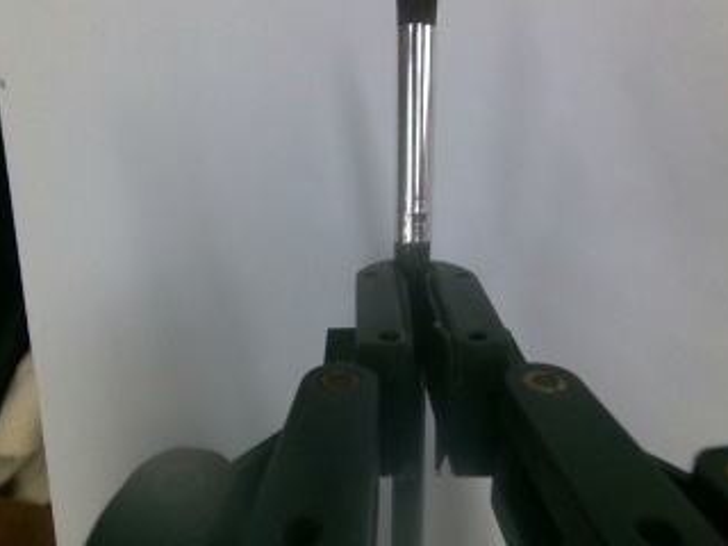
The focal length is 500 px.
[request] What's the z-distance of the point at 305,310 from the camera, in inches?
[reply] ~5.9in.
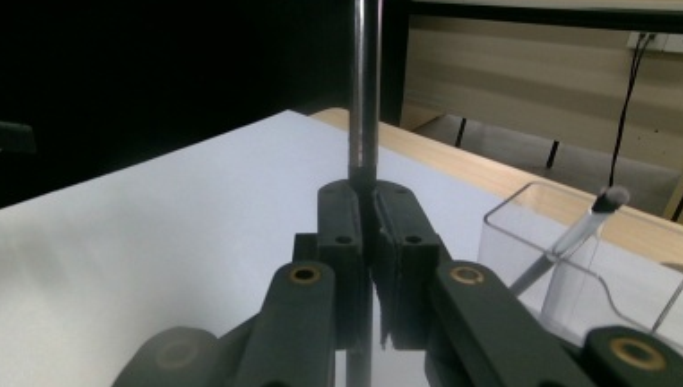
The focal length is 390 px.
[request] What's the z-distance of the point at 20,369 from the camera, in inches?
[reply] ~10.4in.
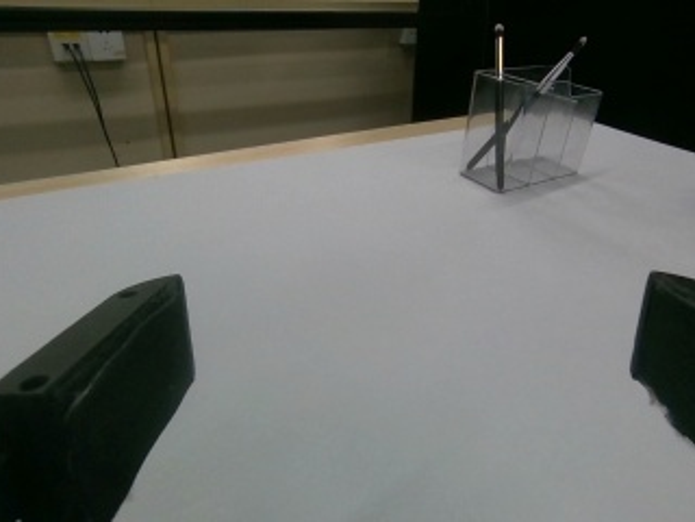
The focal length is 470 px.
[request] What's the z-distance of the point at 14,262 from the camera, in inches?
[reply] ~12.4in.
